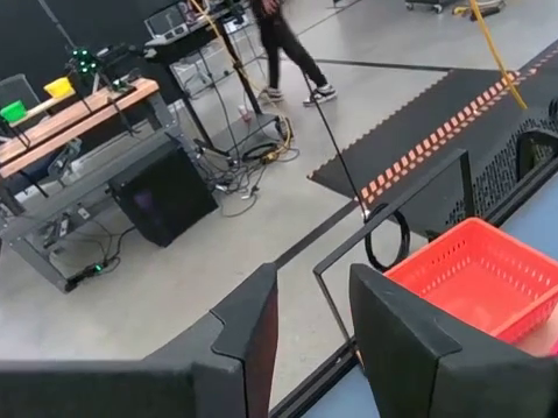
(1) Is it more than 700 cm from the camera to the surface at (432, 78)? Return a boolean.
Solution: false
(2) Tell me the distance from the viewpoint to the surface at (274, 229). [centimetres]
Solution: 208.7 cm
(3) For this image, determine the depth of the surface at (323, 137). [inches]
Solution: 106.0 in
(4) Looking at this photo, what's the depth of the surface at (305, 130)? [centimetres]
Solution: 286.8 cm
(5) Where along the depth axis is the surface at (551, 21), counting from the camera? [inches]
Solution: 111.9 in
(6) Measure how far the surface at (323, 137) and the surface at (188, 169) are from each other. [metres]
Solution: 0.987 m
